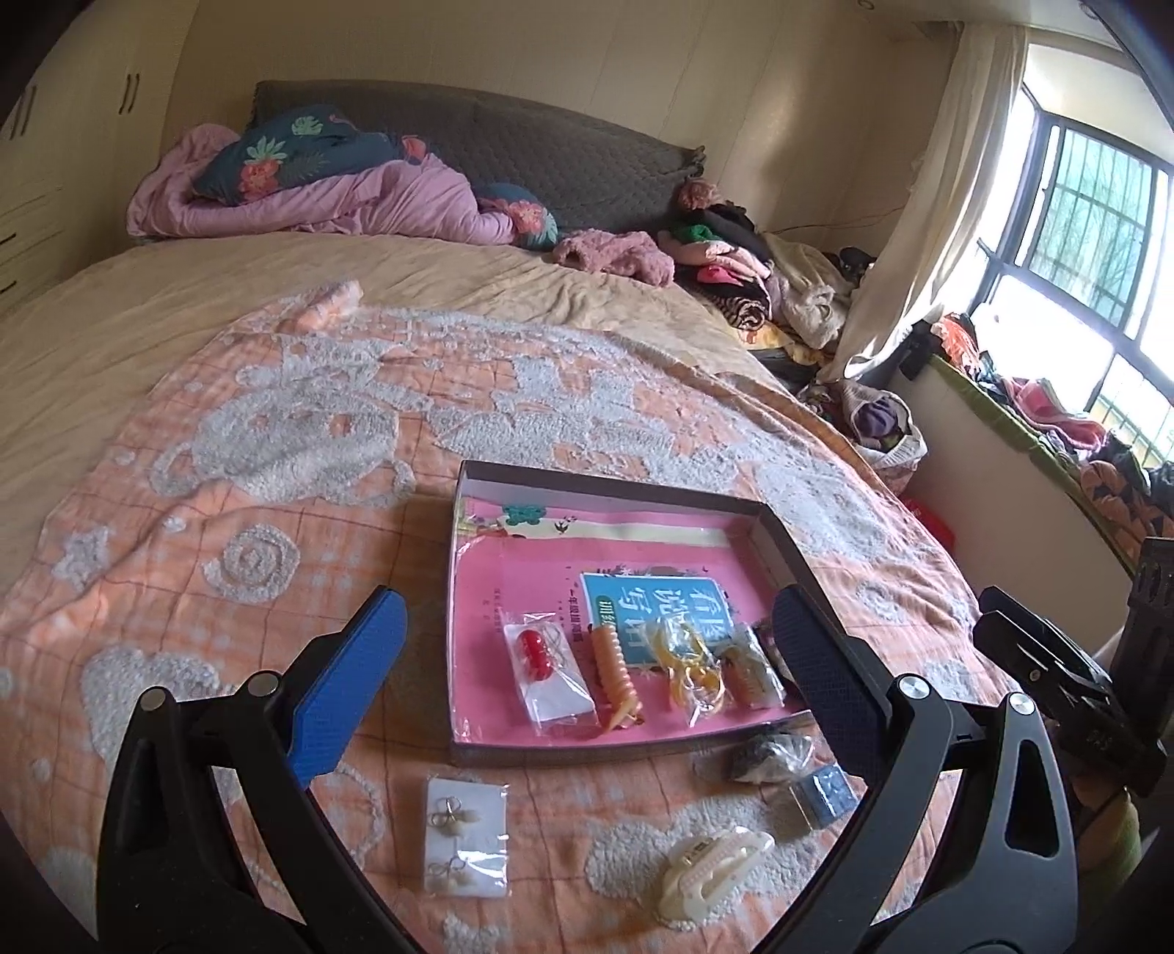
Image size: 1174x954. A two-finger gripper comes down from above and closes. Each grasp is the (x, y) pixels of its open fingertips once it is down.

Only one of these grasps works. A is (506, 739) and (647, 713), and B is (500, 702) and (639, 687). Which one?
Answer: B

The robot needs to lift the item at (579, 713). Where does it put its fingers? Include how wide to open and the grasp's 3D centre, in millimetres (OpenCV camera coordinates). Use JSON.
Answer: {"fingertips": [[500, 685], [630, 664]], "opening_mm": 86, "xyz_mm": [-10, 126, 256]}

